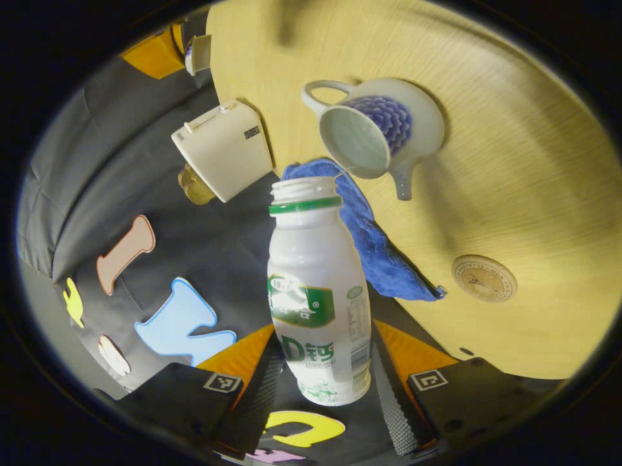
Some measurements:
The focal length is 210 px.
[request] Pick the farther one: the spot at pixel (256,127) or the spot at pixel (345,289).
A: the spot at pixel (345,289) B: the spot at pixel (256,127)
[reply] B
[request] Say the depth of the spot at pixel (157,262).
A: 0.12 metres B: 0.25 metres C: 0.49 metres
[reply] C
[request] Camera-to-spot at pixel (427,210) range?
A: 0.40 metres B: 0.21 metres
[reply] B
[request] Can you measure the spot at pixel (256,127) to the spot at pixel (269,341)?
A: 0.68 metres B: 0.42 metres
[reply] B
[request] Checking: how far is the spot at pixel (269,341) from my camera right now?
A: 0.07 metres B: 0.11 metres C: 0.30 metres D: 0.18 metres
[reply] B
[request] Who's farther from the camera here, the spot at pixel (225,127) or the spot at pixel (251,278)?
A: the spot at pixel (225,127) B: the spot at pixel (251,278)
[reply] B
